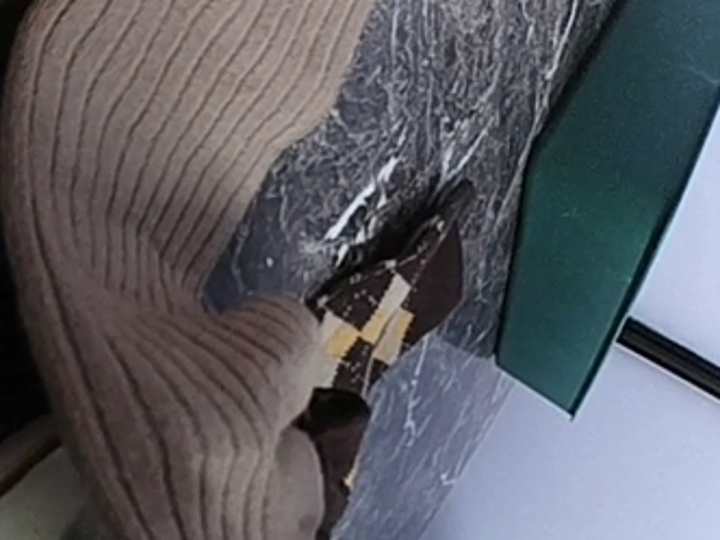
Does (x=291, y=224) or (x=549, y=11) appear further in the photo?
(x=549, y=11)

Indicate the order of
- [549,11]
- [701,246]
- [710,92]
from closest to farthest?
[549,11] < [710,92] < [701,246]

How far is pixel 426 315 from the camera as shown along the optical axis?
0.310 m

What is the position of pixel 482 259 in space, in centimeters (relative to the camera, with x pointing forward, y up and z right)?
(40.9, 0.6, 6.8)

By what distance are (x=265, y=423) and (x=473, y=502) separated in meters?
0.851

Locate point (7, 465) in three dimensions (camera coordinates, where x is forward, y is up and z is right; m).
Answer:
(0.088, -0.026, -0.046)

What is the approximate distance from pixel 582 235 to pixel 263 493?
0.333m

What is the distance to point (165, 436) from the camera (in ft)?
0.301

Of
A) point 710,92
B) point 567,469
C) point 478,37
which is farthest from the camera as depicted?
point 567,469

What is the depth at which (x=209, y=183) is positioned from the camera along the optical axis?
0.143 metres

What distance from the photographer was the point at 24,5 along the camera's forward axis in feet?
0.296

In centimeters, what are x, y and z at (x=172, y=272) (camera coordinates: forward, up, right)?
(14.1, 0.0, -3.6)

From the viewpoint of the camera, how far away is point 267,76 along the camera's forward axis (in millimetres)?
141

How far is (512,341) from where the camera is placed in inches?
22.02

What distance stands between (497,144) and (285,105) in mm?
201

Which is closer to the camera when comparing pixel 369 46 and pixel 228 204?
pixel 228 204

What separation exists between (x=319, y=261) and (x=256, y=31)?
0.094 m

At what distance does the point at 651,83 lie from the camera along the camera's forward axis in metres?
0.402

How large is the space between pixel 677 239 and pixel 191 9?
784mm

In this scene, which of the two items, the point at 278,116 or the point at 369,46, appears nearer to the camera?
the point at 278,116

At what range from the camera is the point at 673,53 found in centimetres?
41.2

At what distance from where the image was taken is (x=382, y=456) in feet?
1.364

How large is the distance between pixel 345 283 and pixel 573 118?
0.224 m
